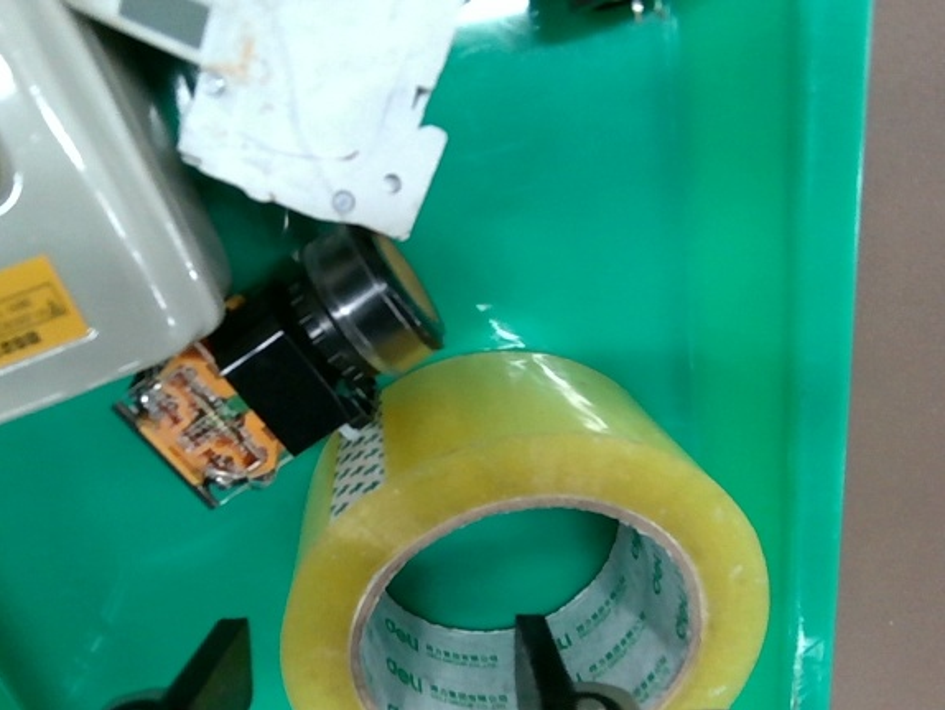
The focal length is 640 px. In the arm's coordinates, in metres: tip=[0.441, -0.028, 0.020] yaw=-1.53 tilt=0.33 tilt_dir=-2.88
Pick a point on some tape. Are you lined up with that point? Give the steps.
Tape: at (405, 699)
Going straight down, the gripper lands at: (383, 643)
Offset right in the picture: about 0.005 m
Offset up in the picture: about -0.014 m
Picture right, in the arm's axes = (cos(yaw), sin(yaw)) = (cos(-1.53), sin(-1.53)) = (0.041, -0.999)
Picture up, in the arm's axes = (-sin(yaw), cos(yaw)) = (0.999, 0.041)
Move = offset right * picture right + offset up * picture up = 0.005 * (0.041, -0.999) + (-0.014) * (0.999, 0.041) = (-0.014, -0.006) m
Goal = tip + move = (0.441, -0.028) + (-0.014, -0.006) = (0.427, -0.034) m
Distance to move = sqrt((-0.014)^2 + (-0.006)^2) = 0.015 m
Lined up (within 0.02 m)? 0.015 < 0.02, so yes
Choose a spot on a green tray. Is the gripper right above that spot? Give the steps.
Green tray: at (639, 214)
Going straight down, the gripper lands at: (383, 643)
Offset right in the picture: about 0.067 m
Offset up in the picture: about 0.102 m
Picture right, in the arm's axes = (cos(yaw), sin(yaw)) = (cos(-1.53), sin(-1.53)) = (0.041, -0.999)
Picture up, in the arm's axes = (-sin(yaw), cos(yaw)) = (0.999, 0.041)
Move = offset right * picture right + offset up * picture up = 0.067 * (0.041, -0.999) + 0.102 * (0.999, 0.041) = (0.105, -0.063) m
Goal = tip + move = (0.441, -0.028) + (0.105, -0.063) = (0.546, -0.091) m
Distance to move = sqrt(0.105^2 + (-0.063)^2) = 0.122 m
Lined up (within 0.02 m)? 0.122 >= 0.02, so no
